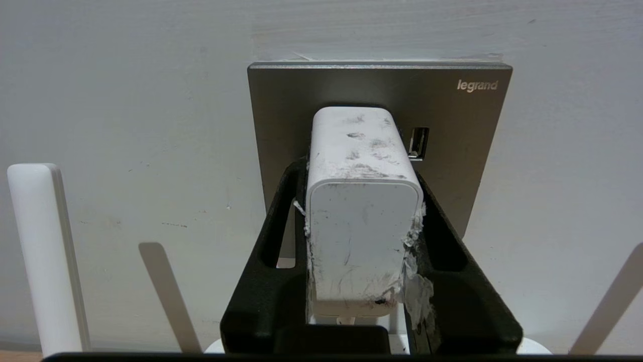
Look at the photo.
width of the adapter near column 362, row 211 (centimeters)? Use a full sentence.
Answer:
The width of the adapter near column 362, row 211 is 3.2 centimeters.
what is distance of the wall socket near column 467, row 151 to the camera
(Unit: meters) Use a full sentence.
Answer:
Seen from the camera, the wall socket near column 467, row 151 lies at a depth of 0.125 meters.
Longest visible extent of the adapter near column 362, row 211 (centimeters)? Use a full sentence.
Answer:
The estimate for the length of the adapter near column 362, row 211 is 7.1 centimeters.
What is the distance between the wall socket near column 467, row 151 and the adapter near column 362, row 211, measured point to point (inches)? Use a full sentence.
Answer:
The wall socket near column 467, row 151 and the adapter near column 362, row 211 sit about 2.4 inches from each other.
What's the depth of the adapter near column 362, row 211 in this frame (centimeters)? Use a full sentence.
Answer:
In this image, the depth of the adapter near column 362, row 211 is roughly 8.9 centimeters.
